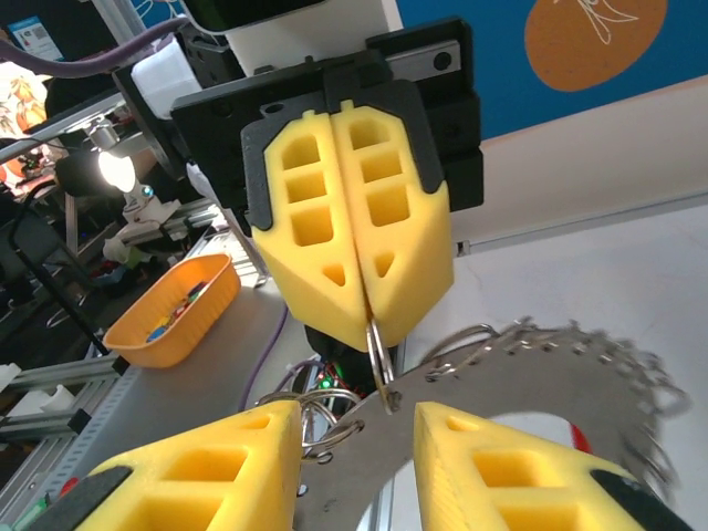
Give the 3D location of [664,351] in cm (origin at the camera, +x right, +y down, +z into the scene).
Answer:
(30.1, 8.3, 41.5)

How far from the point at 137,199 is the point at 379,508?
3.811 feet

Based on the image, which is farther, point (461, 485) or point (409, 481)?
point (409, 481)

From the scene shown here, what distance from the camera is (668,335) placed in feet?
1.398

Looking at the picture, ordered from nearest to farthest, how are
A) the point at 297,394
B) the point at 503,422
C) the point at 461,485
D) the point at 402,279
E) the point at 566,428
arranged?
the point at 461,485, the point at 402,279, the point at 566,428, the point at 503,422, the point at 297,394

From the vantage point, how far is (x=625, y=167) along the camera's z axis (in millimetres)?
645

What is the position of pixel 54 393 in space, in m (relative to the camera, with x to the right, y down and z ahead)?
(-0.510, 0.219, 0.739)

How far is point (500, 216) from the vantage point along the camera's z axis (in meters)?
0.725

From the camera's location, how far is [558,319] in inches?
19.50

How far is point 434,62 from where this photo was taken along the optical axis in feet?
0.485

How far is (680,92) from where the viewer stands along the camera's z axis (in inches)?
22.65

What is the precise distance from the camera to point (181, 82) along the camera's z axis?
0.345 metres

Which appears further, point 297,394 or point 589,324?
point 297,394

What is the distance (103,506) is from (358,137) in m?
0.102

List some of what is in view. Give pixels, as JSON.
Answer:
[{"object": "orange plastic bowl", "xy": [177, 310]}]

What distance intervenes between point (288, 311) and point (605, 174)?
536 mm

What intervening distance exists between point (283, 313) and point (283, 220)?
600 mm

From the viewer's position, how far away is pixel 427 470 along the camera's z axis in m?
0.078
